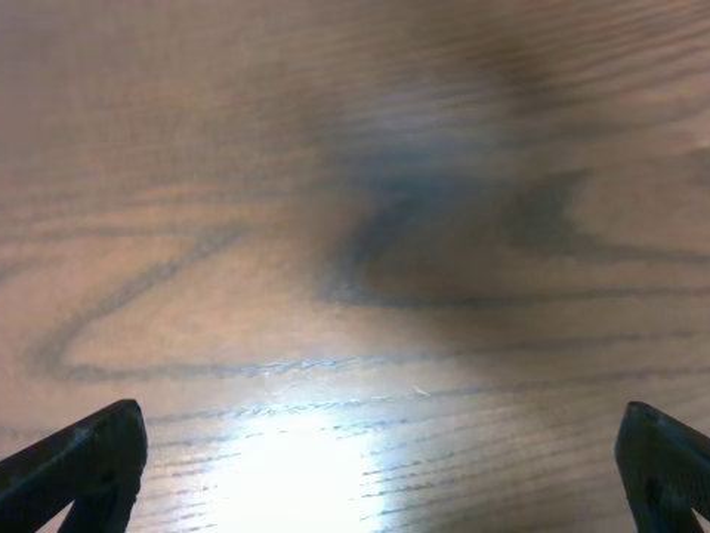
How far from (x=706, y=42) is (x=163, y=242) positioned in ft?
0.87

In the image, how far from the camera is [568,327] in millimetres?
202

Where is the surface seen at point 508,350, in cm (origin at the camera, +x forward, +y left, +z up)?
(20.4, -6.6, -3.6)

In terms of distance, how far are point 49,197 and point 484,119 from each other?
0.21 metres

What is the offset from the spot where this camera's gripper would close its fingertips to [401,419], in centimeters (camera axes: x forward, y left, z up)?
(11.1, -1.6, -3.1)

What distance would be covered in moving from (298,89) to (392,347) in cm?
12.8

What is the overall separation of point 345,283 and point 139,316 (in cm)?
9.5

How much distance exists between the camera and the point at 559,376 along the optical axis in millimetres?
200

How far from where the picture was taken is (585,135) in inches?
8.30

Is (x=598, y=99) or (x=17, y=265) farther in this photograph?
(x=17, y=265)

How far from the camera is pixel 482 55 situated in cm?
22.0

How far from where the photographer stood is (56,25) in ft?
0.81

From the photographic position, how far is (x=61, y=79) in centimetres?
24.2

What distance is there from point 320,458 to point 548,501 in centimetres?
9.7

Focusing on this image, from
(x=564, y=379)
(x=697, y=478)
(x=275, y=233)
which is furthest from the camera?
(x=275, y=233)

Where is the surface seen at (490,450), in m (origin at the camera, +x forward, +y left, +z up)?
(0.200, -0.058, -0.078)

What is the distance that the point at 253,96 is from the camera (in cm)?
23.0

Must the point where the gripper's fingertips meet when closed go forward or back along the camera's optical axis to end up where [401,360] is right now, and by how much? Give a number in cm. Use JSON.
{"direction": "forward", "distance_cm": 11.4}

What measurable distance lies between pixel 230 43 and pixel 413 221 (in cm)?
12.5

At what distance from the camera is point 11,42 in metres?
0.25

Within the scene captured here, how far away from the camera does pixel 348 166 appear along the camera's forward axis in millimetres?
221

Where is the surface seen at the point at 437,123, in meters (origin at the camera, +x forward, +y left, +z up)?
(0.219, -0.038, 0.066)

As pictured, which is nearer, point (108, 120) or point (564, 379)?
point (564, 379)

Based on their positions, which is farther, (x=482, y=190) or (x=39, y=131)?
(x=39, y=131)

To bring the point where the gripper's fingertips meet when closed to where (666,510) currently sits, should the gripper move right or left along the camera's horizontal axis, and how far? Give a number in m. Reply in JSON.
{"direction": "right", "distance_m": 0.049}

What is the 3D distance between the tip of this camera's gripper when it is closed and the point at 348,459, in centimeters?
12.2

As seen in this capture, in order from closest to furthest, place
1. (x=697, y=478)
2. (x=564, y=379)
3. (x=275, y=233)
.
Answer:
(x=697, y=478)
(x=564, y=379)
(x=275, y=233)
